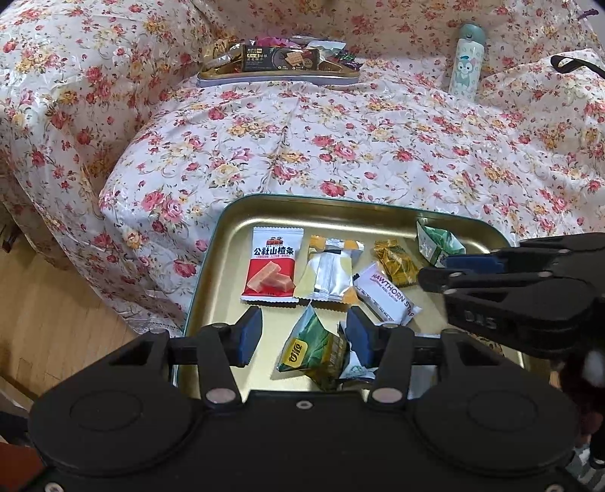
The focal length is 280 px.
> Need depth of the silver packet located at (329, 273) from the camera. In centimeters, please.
24.1 cm
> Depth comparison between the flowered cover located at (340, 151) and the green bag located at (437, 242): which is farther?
the flowered cover
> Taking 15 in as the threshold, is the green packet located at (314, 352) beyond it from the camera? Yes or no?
no
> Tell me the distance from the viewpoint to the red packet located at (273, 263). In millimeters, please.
248 mm
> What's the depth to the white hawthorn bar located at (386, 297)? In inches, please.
9.2 in
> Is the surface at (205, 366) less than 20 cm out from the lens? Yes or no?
yes
